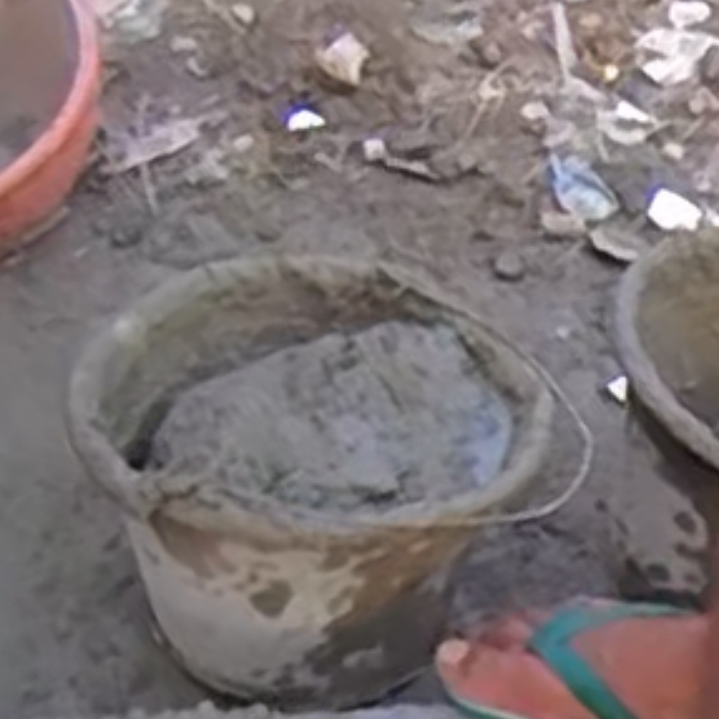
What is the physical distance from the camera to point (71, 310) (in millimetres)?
1323

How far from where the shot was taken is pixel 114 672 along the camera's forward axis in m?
1.008

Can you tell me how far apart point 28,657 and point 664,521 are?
445 millimetres

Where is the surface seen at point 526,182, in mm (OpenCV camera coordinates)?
(163, -173, 1455)

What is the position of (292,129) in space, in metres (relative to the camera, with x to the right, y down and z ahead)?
(-0.069, -0.236, 1.516)

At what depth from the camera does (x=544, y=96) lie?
1.588 metres

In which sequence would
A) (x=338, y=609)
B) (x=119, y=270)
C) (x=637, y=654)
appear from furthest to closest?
(x=119, y=270)
(x=338, y=609)
(x=637, y=654)

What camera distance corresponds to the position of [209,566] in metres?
0.886

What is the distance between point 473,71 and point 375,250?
0.320m

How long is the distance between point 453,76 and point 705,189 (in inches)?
12.37

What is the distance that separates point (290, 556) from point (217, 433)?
0.114 m

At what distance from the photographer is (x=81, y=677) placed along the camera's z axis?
100.6cm

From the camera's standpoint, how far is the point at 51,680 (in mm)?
1001

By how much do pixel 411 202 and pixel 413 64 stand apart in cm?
25.0

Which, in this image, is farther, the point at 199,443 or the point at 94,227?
the point at 94,227

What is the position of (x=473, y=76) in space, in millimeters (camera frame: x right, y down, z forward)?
(124, -307, 1617)

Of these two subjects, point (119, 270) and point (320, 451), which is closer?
point (320, 451)

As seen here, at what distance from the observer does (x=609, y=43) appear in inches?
65.27

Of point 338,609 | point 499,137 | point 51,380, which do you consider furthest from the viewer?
point 499,137

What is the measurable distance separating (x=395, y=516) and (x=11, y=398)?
0.471 m

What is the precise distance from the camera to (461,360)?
99.4 cm

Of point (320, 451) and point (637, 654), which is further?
point (320, 451)

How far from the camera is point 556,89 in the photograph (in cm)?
159.8
